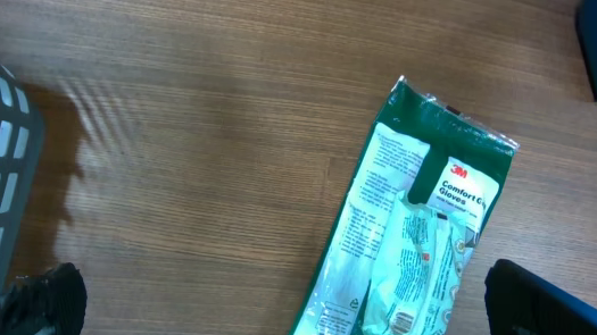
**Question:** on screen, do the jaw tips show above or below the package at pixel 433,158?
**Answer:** Below

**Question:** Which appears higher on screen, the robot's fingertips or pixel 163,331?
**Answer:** The robot's fingertips

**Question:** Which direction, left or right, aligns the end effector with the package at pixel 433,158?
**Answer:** Right!

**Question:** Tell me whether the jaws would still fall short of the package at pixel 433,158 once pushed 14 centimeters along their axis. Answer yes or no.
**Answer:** yes

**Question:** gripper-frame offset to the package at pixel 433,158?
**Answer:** Right: 12.4 centimeters / down: 7.5 centimeters / forward: 22.0 centimeters

